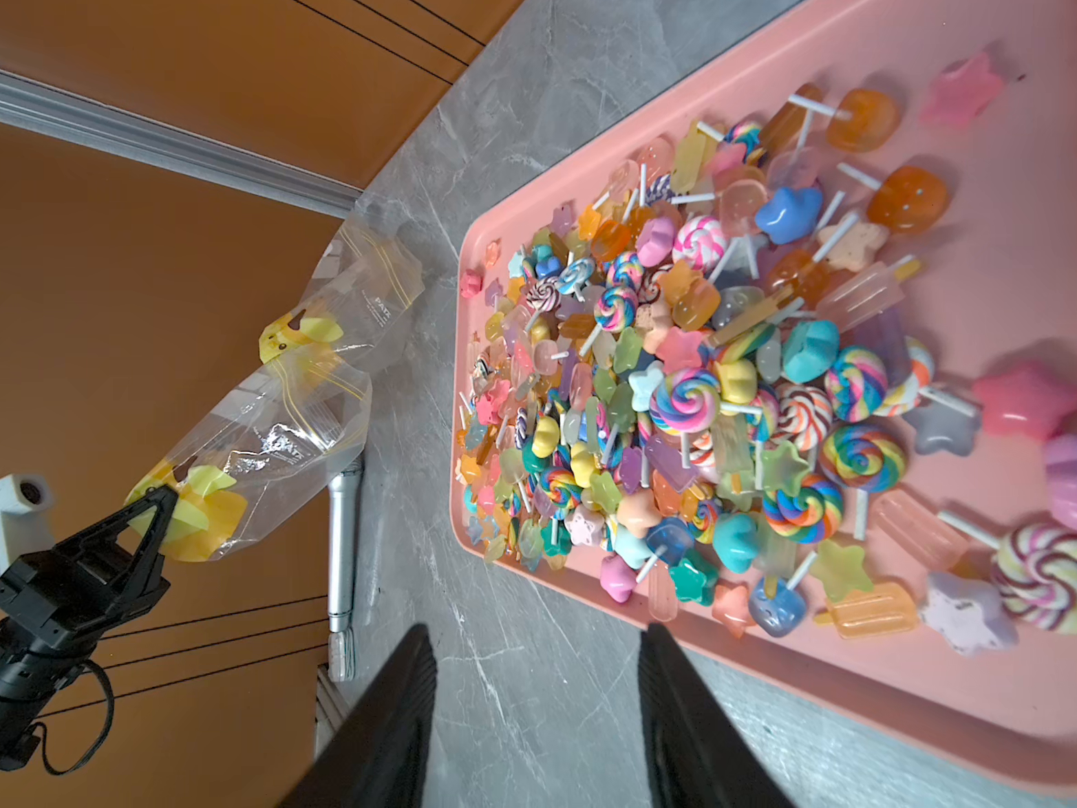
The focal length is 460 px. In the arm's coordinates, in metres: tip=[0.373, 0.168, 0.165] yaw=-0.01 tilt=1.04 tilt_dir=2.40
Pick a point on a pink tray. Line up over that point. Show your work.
Pink tray: pixel (1052, 714)
Going straight down, the gripper lands at: (827, 561)
Gap right in the picture ≈ 0.056 m
Gap up in the picture ≈ -0.032 m
Picture right, in the arm's axes = (cos(yaw), sin(yaw)) = (cos(-0.01), sin(-0.01)) = (1.000, -0.010)
Picture up, in the arm's axes = (-sin(yaw), cos(yaw)) = (0.010, 1.000)
Move = gap right × picture right + gap up × picture up = 0.056 × (1.000, -0.010) + (-0.032) × (0.010, 1.000) = (0.056, -0.033) m
Target = tip + move = (0.373, 0.168) + (0.056, -0.033) = (0.429, 0.135) m
Length of the move = √(0.056² + (-0.033)²) = 0.065 m
Lined up already (within 0.02 m)? 0.065 ≥ 0.02, so no
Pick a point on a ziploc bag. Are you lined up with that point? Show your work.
Ziploc bag: pixel (263, 453)
Going straight down, the gripper lands at: (827, 561)
Gap right in the picture ≈ -0.394 m
Gap up in the picture ≈ 0.040 m
Picture right, in the arm's axes = (cos(yaw), sin(yaw)) = (cos(-0.01), sin(-0.01)) = (1.000, -0.010)
Picture up, in the arm's axes = (-sin(yaw), cos(yaw)) = (0.010, 1.000)
Move = gap right × picture right + gap up × picture up = -0.394 × (1.000, -0.010) + 0.040 × (0.010, 1.000) = (-0.394, 0.044) m
Target = tip + move = (0.373, 0.168) + (-0.394, 0.044) = (-0.021, 0.212) m
Length of the move = √((-0.394)² + 0.044²) = 0.396 m
Lined up (within 0.02 m)? 0.396 ≥ 0.02, so no
